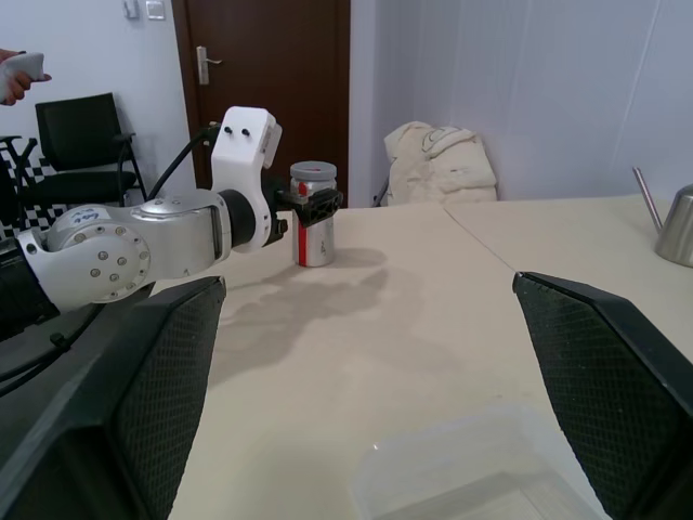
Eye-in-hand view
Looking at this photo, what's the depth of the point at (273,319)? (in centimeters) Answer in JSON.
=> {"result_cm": 40.3}
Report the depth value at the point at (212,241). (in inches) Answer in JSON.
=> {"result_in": 12.7}
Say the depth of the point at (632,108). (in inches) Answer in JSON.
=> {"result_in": 33.2}
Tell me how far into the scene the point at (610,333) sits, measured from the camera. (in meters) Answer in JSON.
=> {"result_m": 0.069}
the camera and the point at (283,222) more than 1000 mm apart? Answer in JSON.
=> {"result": false}
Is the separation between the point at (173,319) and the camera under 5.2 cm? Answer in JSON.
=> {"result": false}
